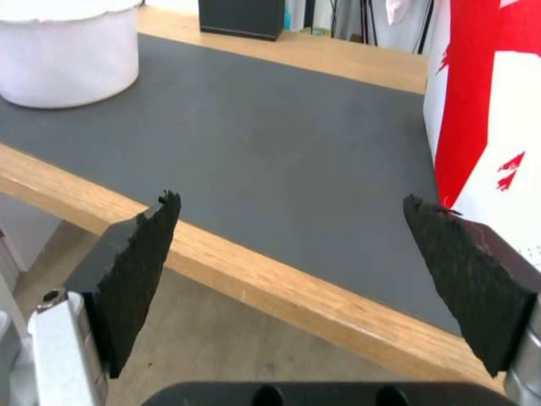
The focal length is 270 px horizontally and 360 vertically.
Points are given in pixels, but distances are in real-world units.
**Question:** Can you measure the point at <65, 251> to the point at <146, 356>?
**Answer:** About 610 mm

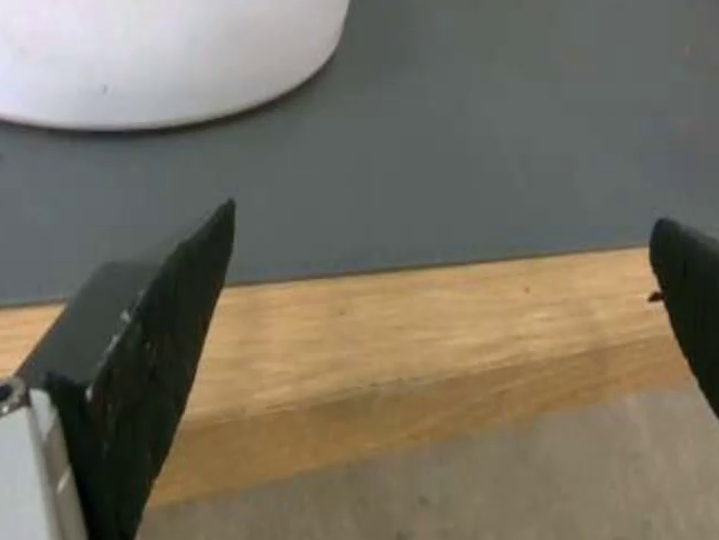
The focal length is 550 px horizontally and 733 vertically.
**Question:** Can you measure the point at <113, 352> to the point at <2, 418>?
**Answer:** About 15 mm

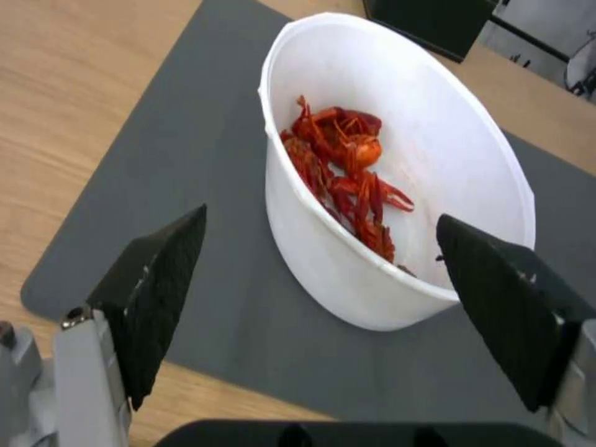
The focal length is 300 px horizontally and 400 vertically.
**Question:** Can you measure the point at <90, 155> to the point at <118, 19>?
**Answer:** About 158 mm

